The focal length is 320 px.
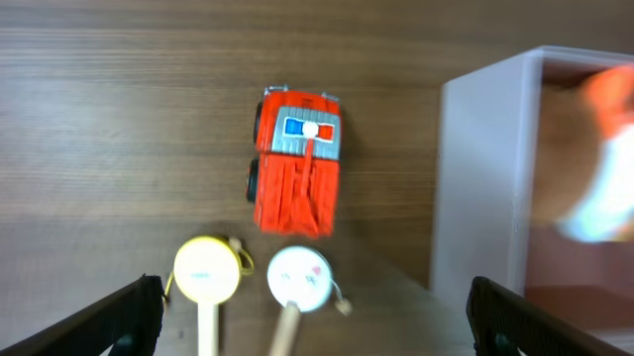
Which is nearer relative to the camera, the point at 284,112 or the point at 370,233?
the point at 284,112

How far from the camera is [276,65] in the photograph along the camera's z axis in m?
0.25

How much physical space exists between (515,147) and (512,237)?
0.06 m

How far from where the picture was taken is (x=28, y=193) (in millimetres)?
224

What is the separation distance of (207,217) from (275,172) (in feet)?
0.30

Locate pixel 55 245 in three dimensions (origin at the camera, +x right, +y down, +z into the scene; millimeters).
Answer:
(-189, 49, 229)

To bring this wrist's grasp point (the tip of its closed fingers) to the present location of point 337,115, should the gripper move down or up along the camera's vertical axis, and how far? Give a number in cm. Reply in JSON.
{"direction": "up", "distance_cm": 7.5}

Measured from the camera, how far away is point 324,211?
0.645ft

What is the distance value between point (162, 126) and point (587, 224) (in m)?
0.35

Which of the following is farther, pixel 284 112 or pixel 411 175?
pixel 411 175

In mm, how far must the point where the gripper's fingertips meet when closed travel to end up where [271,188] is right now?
103

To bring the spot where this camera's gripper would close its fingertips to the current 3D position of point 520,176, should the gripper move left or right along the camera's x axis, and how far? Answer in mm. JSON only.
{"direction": "right", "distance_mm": 130}

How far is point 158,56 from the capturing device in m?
0.24

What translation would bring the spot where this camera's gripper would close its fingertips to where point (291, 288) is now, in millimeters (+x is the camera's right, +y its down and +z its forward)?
(-19, 52, 154)

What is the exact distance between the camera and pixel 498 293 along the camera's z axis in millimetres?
81

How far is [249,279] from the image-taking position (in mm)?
258

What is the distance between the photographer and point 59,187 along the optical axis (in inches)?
8.97

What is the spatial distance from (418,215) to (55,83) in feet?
0.97

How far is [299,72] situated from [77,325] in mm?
227

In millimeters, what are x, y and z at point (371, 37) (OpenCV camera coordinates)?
(45, -118, 267)

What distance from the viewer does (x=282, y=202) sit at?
0.19 m

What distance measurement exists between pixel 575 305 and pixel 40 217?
440mm

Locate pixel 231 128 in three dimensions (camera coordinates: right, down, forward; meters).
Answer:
(-0.067, -0.039, 0.249)

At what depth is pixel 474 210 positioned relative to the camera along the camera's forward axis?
0.24 meters

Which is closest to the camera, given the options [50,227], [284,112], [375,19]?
[284,112]

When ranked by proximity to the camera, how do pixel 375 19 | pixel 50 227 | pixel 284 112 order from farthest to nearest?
pixel 375 19 → pixel 50 227 → pixel 284 112

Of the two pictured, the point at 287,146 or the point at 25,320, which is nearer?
the point at 287,146
